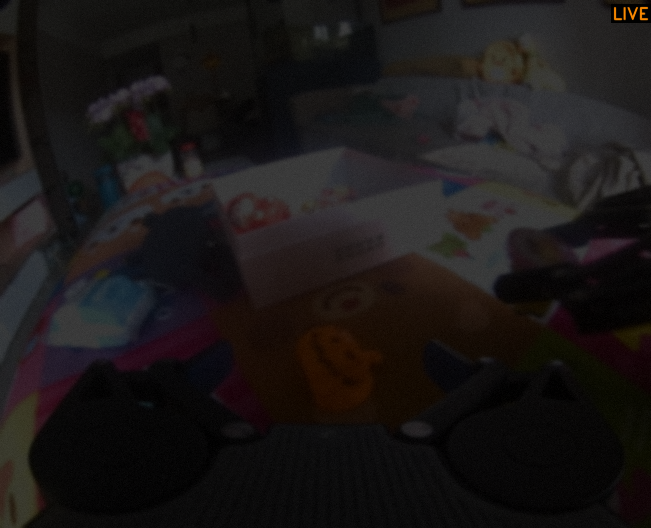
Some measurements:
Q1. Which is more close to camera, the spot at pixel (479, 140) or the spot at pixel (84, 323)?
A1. The spot at pixel (84, 323) sits closer.

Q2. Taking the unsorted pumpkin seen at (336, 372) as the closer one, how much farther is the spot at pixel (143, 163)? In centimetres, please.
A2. Around 82.8 cm, I think.

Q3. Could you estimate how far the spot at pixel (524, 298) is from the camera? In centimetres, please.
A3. Around 13.8 cm.

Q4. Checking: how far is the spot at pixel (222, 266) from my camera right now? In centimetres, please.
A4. The spot at pixel (222, 266) sits about 26.2 cm away.

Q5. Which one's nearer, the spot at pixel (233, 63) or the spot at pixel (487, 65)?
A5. The nearer one is the spot at pixel (487, 65).

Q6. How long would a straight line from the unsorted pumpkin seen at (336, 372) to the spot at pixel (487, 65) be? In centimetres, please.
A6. It's about 171.6 cm.

